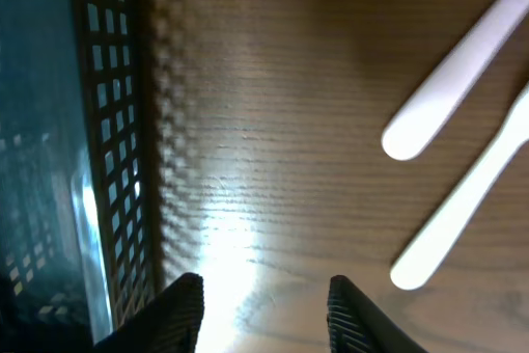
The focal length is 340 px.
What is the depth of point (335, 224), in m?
0.194
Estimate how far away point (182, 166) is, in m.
0.182
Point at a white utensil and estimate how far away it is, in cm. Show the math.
Location: (422, 116)
Edges: (446, 57), (475, 81)
Size in the image = sqrt((475 - 446)**2 + (81 - 57)**2) = 38 px
Physical size ~ 1.9 cm
Distance = focal length * physical size / size in the image = 340 * 1.9 / 38 = 17.0 cm
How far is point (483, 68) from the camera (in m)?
0.163
